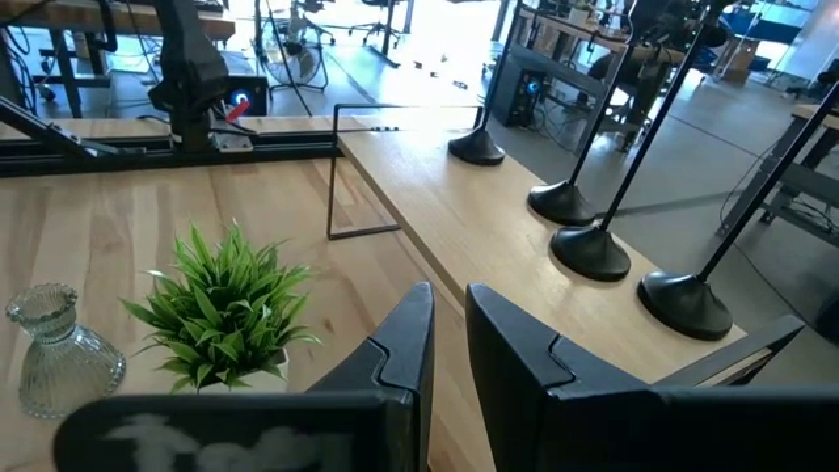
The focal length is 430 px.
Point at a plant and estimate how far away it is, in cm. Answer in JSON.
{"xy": [223, 315], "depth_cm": 27.4}
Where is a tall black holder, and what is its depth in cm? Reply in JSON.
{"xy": [586, 249], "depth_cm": 35.8}
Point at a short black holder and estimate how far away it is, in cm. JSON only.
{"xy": [677, 296], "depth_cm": 32.6}
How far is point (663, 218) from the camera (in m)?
2.699
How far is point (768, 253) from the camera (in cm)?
255.8
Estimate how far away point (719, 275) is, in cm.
226.3
